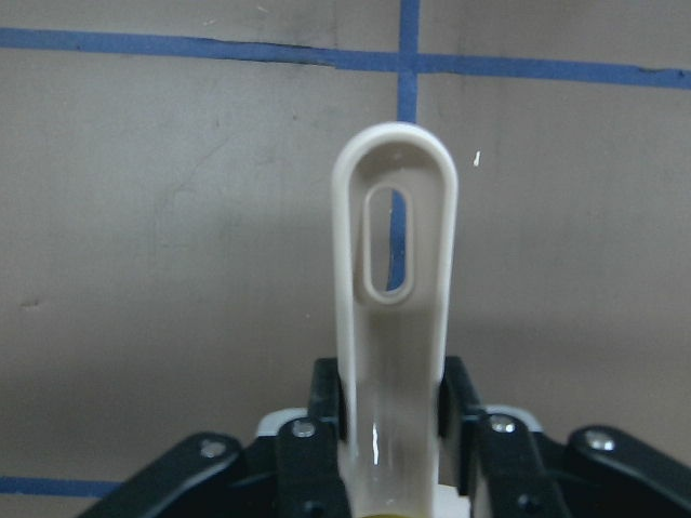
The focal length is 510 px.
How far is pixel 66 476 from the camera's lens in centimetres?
27.9

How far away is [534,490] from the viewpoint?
0.259 feet

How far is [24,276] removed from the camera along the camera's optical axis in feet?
0.89

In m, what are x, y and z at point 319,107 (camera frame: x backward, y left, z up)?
(-0.263, 0.013, 0.079)

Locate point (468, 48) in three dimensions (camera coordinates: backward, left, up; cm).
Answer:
(-26.1, -6.4, 11.0)

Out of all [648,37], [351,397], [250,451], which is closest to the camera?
[250,451]

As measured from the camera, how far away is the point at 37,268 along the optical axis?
269 millimetres

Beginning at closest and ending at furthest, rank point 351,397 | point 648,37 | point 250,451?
point 250,451, point 351,397, point 648,37

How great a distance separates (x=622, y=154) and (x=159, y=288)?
0.26m

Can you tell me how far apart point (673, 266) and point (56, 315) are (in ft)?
1.09

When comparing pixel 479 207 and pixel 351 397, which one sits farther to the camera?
pixel 479 207

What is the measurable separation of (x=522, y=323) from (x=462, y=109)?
11.9 cm

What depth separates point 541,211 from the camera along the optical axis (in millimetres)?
268

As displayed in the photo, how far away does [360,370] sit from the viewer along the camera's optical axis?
157 mm

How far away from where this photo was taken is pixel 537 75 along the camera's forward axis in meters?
0.26

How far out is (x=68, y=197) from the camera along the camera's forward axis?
26.6cm

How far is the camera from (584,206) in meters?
0.27

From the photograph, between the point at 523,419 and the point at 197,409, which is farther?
the point at 197,409

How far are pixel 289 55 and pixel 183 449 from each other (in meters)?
0.21

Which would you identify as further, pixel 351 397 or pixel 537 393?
pixel 537 393

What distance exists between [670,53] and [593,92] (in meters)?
0.05

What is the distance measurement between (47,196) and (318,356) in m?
0.17

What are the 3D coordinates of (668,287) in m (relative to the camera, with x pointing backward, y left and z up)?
(-0.271, -0.176, -0.015)
